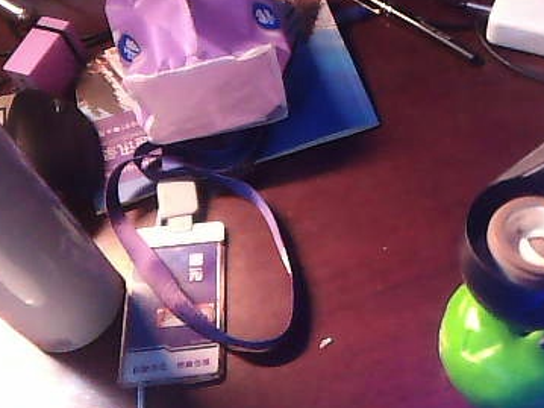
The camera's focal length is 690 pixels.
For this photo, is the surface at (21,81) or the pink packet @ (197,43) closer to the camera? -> the pink packet @ (197,43)
